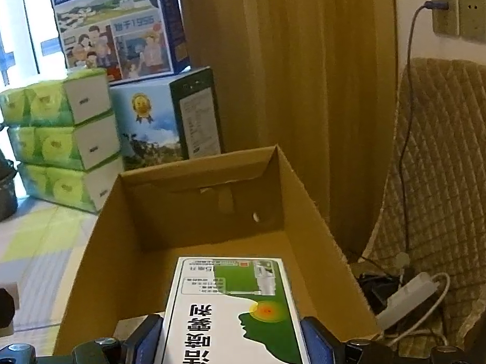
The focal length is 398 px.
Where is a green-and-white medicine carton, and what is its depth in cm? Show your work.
Position in the image: (235, 339)
Edge pixels: (160, 340), (305, 342)
Size in pixels = sqrt((305 - 160)^2 + (342 - 340)^2) = 145 px
Physical size ≈ 4.5 cm
Depth = focal length * physical size / size in pixels = 398 * 4.5 / 145 = 12.4 cm
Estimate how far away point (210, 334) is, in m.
0.122
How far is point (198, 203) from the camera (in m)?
0.525
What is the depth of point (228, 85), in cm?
80.0
